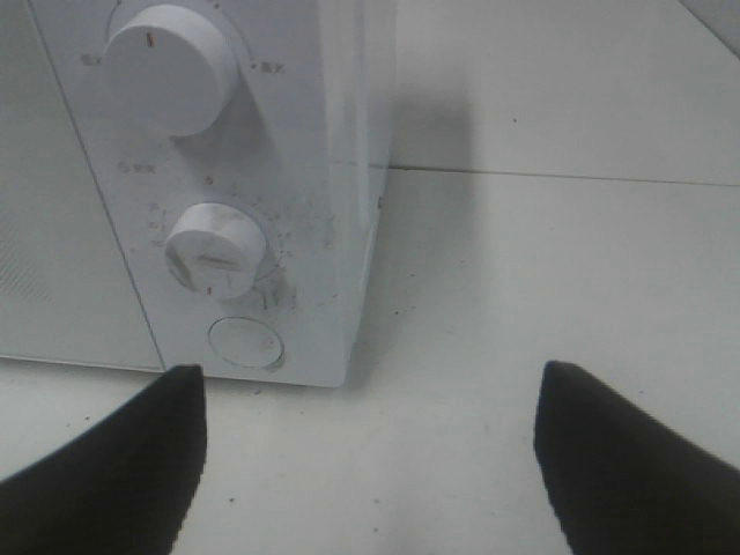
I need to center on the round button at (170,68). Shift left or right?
Going by the photo, left.
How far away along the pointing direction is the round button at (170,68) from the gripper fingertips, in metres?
About 0.082 m along the axis.
